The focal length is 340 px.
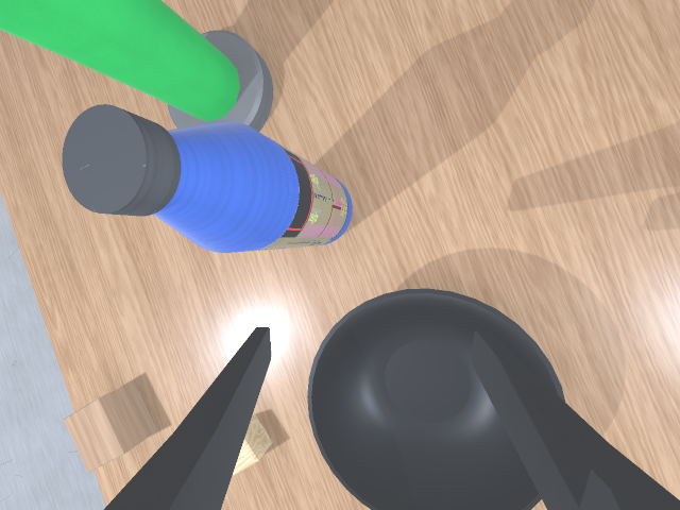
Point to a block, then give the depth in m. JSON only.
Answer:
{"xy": [253, 445], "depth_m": 0.273}

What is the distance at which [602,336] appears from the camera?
22.5cm

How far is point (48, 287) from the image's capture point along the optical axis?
0.354 m

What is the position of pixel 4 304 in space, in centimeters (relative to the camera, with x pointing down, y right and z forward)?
(6.7, -45.4, 45.9)

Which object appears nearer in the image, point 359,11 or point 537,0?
point 537,0

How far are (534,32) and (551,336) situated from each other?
20.5 cm

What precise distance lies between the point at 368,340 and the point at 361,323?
0.072 ft

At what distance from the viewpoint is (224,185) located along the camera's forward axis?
0.120 metres

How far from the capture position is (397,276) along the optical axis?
0.258 meters

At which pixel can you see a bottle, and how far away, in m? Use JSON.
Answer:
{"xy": [203, 182], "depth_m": 0.114}

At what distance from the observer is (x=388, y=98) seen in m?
0.253

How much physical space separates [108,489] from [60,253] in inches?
9.71

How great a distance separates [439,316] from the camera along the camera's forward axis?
23.7 centimetres

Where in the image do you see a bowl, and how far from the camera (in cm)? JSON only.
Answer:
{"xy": [420, 405], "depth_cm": 25.5}

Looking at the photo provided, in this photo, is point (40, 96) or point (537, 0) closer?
point (537, 0)

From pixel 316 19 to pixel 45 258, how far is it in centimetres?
35.5

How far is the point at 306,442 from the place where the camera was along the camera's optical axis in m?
0.285

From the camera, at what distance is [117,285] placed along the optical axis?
330mm

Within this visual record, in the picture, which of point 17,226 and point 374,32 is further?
point 17,226

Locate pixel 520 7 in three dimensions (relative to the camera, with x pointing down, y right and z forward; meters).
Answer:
(-0.166, 0.121, 0.227)
